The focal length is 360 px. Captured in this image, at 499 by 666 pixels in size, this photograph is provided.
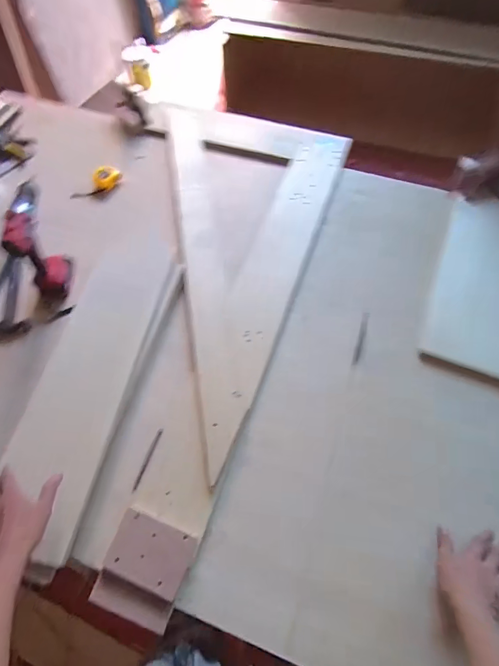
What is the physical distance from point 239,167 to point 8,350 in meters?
0.800

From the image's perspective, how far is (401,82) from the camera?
1577 millimetres

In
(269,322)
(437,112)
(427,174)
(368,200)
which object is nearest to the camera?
(269,322)

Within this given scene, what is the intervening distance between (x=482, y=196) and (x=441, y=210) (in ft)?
0.705

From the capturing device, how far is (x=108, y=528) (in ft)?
2.178

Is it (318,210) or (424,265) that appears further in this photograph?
(318,210)

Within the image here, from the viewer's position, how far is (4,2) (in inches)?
64.13

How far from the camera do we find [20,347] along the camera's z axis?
86.0 cm

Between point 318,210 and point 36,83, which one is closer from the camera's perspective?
point 318,210

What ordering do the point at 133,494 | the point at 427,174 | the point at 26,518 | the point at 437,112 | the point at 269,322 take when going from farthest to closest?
the point at 427,174 > the point at 437,112 > the point at 269,322 > the point at 133,494 > the point at 26,518

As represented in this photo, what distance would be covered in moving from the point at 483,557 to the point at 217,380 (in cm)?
57.4

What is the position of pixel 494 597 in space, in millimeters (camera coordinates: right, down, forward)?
(388, 418, 572)

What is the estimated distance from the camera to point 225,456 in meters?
0.723

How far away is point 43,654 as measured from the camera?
1.082 m

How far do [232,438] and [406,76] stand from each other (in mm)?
1706

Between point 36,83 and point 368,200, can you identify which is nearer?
point 368,200

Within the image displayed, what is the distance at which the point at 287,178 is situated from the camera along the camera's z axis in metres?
1.078

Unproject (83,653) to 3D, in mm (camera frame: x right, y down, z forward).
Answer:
(-511, 989, 1115)

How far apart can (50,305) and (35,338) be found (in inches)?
3.49

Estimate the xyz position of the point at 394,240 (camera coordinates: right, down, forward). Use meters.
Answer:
(0.380, -0.242, 0.950)

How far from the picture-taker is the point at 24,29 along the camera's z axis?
5.779 feet

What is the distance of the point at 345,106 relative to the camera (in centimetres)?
184.1

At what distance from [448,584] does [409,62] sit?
1848mm
